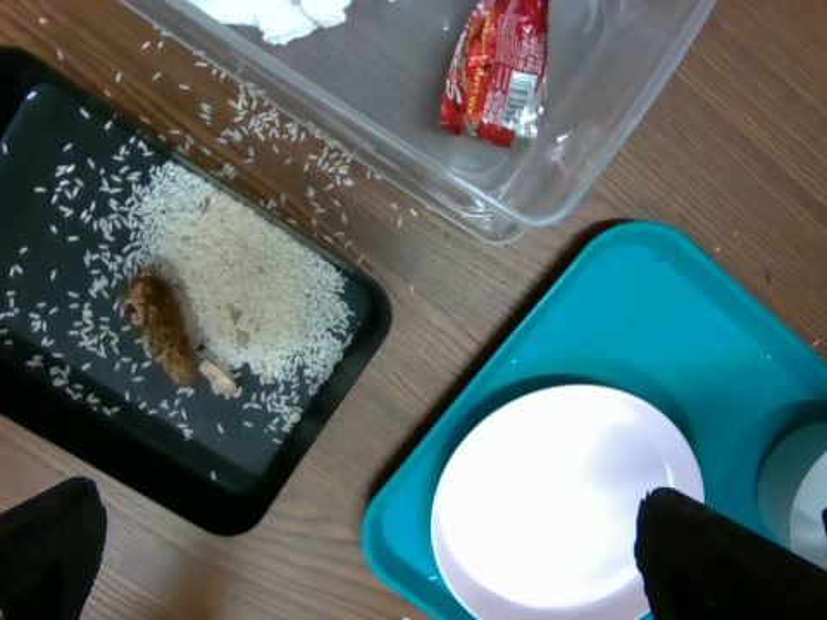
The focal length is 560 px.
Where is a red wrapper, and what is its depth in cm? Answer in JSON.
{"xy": [500, 57], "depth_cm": 31.9}
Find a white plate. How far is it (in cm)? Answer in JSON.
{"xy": [553, 471], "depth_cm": 38.7}
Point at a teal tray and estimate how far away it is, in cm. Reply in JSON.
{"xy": [645, 326], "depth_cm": 37.8}
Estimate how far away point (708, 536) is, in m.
0.077
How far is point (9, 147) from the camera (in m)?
0.335
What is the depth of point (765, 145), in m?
0.367
